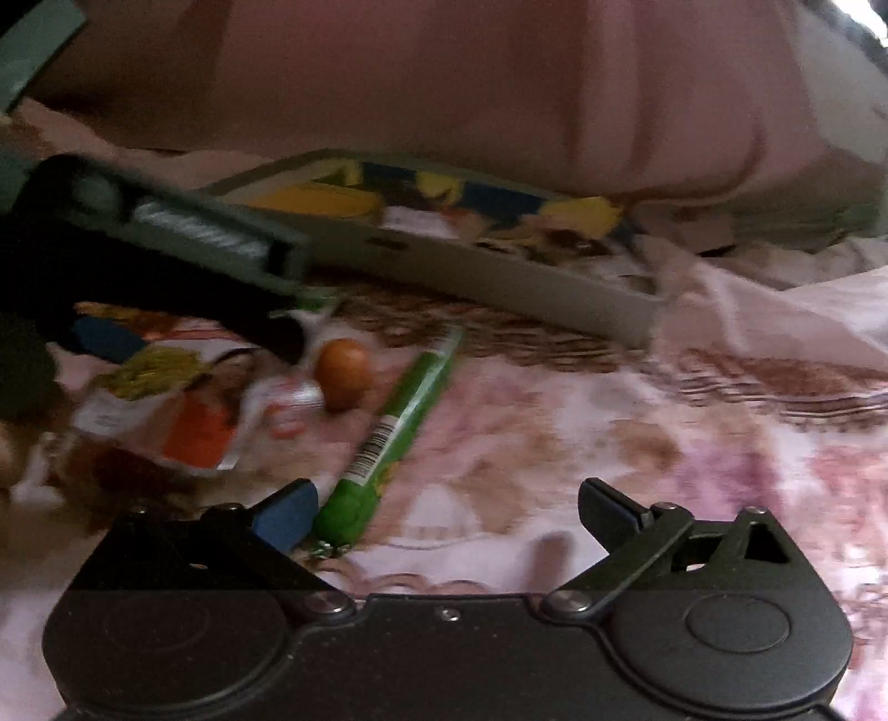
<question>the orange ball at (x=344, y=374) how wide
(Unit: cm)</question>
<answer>Something like 2.9 cm.</answer>
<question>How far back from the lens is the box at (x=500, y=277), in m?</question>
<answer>Roughly 0.228 m from the viewpoint.</answer>
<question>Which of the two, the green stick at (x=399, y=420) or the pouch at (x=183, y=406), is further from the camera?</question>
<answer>The green stick is further away.</answer>
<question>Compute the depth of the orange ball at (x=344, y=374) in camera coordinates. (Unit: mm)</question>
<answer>178 mm.</answer>
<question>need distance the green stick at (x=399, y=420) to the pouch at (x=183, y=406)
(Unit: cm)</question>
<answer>Somewhere around 8.9 cm.</answer>
